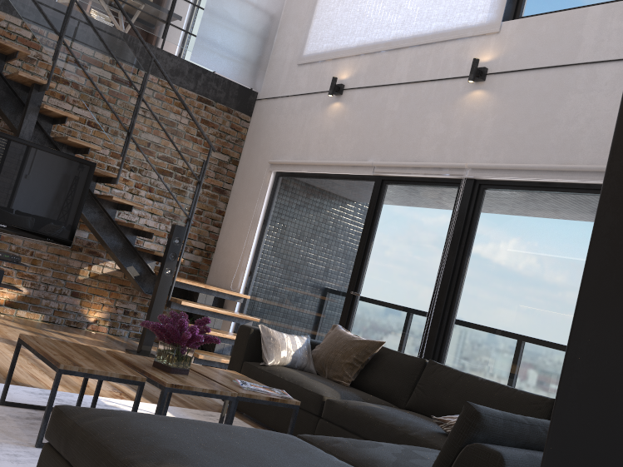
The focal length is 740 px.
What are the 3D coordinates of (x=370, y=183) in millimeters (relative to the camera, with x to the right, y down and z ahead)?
(519, -440, 6504)

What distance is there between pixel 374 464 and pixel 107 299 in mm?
5207

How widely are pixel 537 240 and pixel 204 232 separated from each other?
3.99 meters

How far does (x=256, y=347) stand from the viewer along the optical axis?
513 cm

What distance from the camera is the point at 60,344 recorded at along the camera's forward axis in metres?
3.56

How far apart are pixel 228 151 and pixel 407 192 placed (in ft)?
8.70

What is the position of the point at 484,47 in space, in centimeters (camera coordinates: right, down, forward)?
(135, -146, 577)

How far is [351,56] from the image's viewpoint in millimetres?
7084

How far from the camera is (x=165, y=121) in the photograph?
6.56 m

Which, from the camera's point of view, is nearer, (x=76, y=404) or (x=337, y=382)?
(x=76, y=404)

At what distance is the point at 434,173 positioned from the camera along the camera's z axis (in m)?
5.83

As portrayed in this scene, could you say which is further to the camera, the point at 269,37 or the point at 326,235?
the point at 269,37

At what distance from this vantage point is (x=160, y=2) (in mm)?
7553

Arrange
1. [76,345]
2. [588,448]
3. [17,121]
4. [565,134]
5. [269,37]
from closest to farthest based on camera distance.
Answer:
[588,448] → [76,345] → [565,134] → [17,121] → [269,37]

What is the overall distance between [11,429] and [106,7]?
5139 mm

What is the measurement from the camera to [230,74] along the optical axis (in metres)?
7.95

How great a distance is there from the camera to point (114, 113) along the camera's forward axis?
6.24 meters

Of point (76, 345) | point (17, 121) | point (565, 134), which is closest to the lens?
point (76, 345)

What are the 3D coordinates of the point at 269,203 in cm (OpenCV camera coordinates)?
(-43, -31, 760)

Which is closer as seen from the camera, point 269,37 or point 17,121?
point 17,121

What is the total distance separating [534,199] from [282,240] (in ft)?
9.28

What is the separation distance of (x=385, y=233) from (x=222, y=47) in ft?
9.94

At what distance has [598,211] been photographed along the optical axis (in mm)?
651
